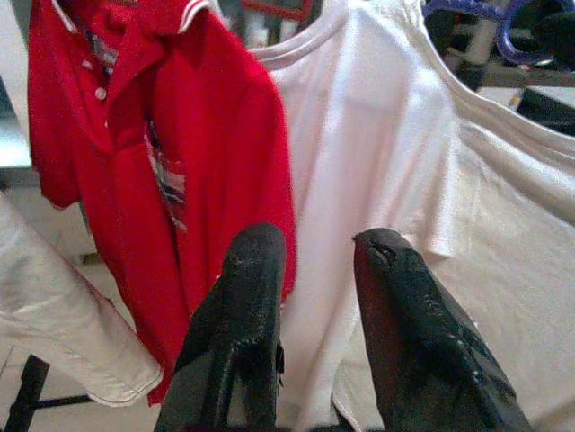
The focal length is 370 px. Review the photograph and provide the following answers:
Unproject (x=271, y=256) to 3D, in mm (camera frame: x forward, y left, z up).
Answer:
(81, 4, -9)

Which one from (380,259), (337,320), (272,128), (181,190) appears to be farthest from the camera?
(337,320)

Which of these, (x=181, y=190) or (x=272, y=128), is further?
(x=181, y=190)

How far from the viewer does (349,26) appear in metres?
0.288

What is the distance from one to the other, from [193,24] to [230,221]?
15.2 cm

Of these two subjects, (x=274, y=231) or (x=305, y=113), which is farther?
(x=305, y=113)

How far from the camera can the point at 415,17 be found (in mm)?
274

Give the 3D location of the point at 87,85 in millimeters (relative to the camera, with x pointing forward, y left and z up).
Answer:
(355, 196, 126)

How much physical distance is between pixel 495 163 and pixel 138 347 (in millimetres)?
422

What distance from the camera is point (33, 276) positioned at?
0.283 meters

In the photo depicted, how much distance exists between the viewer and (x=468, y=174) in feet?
1.099

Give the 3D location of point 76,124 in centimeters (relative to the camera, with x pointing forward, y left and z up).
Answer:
(35.4, 20.6, 8.7)

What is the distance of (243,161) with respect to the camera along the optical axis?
27.8 cm

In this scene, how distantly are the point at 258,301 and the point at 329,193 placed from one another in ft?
0.990

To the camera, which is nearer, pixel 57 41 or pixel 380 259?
pixel 380 259

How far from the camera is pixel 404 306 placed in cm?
6.6

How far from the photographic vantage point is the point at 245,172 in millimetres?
281

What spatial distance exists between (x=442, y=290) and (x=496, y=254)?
33.9 cm

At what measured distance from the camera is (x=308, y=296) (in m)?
0.447

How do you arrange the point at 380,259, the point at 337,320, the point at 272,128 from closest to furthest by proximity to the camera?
the point at 380,259
the point at 272,128
the point at 337,320

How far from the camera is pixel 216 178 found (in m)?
0.304

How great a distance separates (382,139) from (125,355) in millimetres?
354

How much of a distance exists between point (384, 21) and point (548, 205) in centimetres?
21.9
